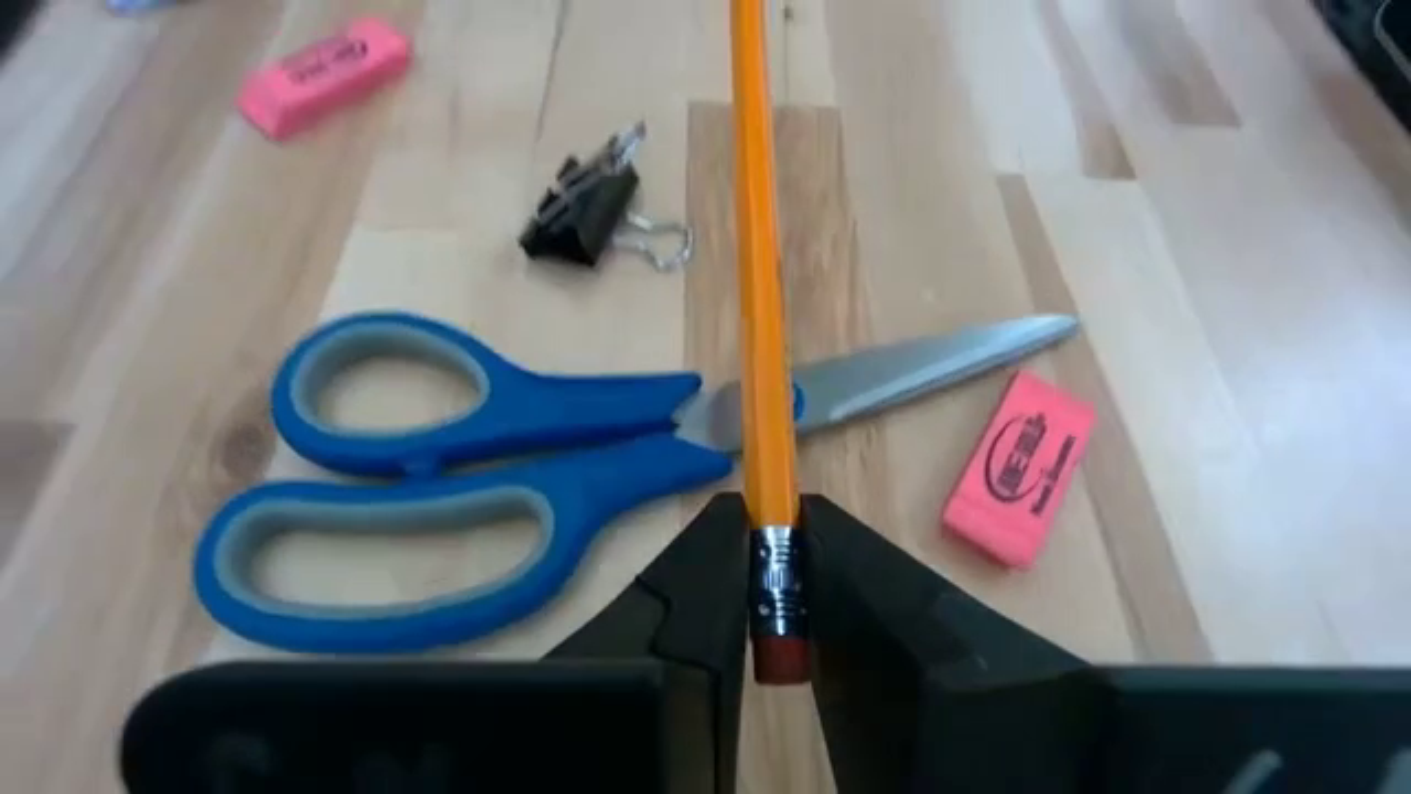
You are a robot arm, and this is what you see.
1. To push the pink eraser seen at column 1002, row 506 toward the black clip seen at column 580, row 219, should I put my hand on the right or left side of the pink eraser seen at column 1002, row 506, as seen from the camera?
right
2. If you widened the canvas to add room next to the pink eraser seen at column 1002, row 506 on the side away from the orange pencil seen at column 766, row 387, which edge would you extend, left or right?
right
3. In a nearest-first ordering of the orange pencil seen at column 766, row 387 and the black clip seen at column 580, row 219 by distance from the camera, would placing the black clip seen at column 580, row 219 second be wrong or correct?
correct
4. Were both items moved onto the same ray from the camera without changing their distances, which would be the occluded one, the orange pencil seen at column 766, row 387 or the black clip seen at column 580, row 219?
the black clip
